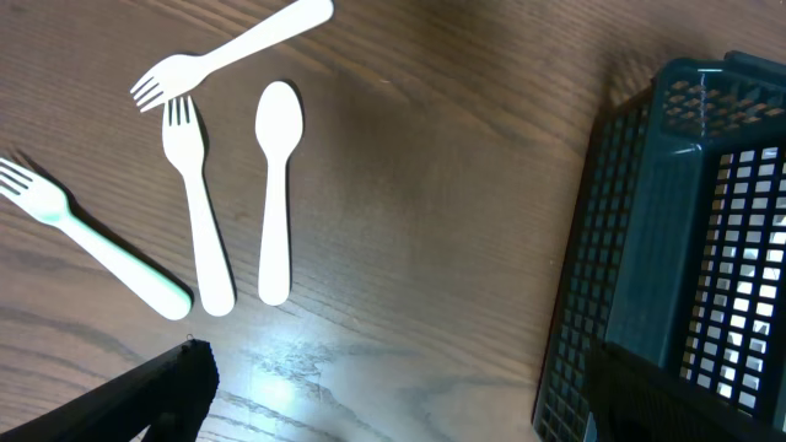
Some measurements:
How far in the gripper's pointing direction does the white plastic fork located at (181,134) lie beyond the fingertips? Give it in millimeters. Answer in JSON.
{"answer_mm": 214}
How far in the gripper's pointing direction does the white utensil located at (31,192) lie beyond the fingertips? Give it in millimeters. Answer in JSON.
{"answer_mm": 185}
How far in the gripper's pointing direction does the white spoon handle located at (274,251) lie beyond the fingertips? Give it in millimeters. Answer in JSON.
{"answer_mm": 187}
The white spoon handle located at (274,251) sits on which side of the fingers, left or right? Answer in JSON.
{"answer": "left"}
